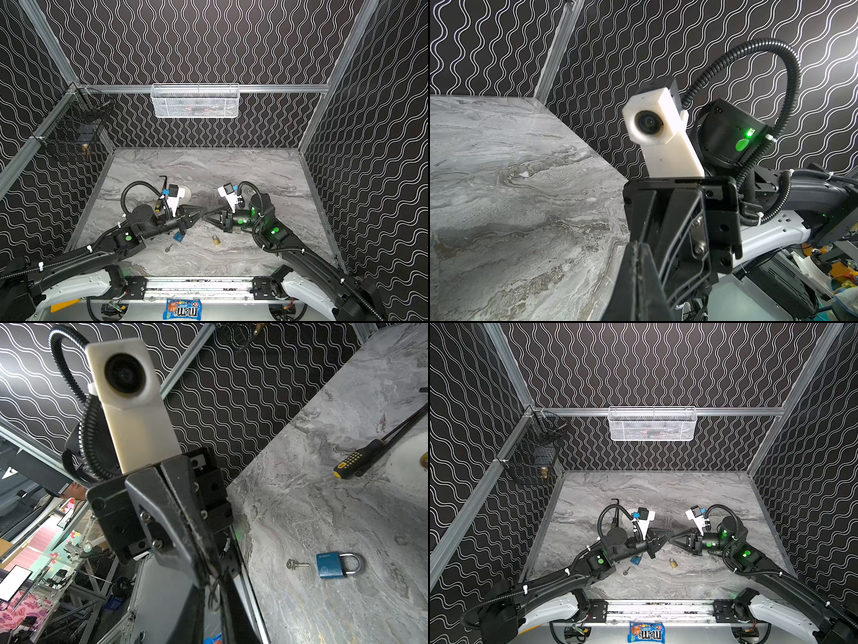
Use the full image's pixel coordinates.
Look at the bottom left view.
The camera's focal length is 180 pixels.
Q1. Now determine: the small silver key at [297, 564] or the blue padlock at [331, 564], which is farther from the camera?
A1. small silver key

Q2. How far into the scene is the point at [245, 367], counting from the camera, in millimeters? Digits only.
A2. 607

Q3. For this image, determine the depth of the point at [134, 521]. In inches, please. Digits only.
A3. 5.3

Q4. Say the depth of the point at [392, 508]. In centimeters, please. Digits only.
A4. 28.3

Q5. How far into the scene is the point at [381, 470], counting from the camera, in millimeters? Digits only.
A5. 324

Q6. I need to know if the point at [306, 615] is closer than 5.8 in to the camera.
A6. No

